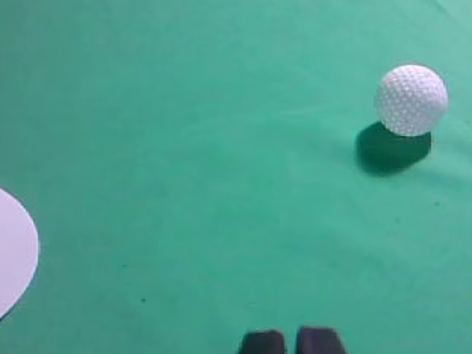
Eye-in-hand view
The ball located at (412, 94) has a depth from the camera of 39.8 cm.
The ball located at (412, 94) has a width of 3.8 cm.
